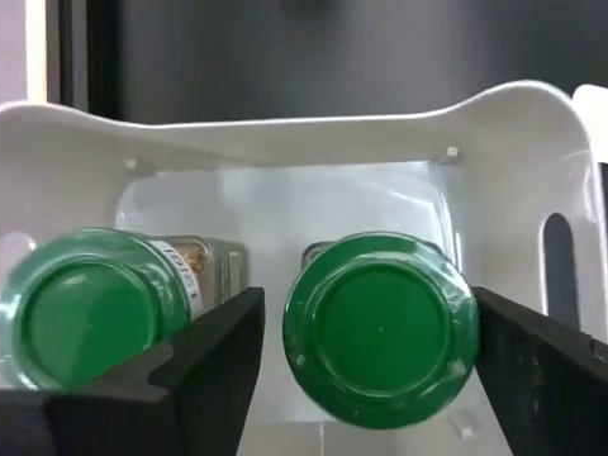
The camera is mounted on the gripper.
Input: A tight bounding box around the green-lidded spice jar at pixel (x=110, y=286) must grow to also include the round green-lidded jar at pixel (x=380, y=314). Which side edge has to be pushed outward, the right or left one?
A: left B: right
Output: B: right
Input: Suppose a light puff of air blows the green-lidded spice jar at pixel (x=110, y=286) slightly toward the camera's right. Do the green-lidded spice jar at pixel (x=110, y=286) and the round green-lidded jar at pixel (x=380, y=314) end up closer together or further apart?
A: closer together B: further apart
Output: A: closer together
